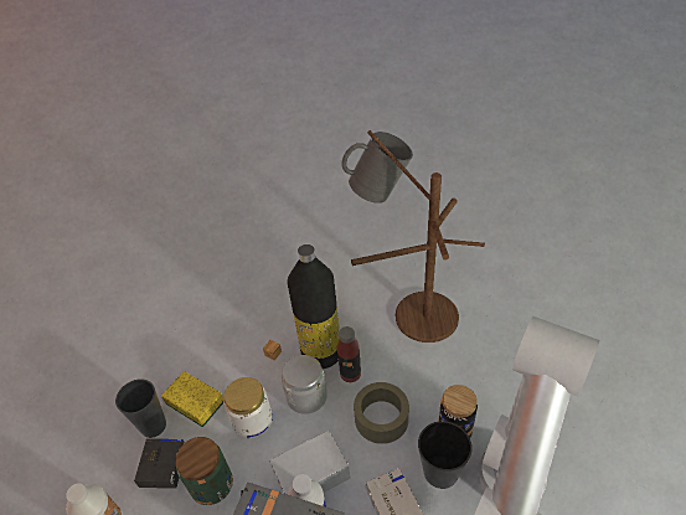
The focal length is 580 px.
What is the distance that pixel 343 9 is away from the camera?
2.457 meters

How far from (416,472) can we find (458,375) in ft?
0.744

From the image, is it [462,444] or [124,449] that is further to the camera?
[124,449]

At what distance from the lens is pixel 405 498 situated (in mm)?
998

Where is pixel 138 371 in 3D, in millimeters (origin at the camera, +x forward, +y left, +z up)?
(1247, 442, -247)

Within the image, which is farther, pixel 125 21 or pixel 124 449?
pixel 125 21

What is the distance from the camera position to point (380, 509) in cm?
98.7

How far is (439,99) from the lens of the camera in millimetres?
1922

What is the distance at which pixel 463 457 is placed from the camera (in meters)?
1.016

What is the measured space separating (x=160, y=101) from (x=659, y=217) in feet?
5.236

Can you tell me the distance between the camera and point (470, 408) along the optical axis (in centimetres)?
101.1

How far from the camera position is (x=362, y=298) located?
135.3 centimetres

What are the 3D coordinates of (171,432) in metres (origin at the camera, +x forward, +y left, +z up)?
(1.142, 0.339, -0.346)

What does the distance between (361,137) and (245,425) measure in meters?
1.024

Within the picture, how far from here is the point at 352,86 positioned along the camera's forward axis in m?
2.019

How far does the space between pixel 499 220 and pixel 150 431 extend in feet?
3.173

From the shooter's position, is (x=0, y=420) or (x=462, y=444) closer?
(x=462, y=444)
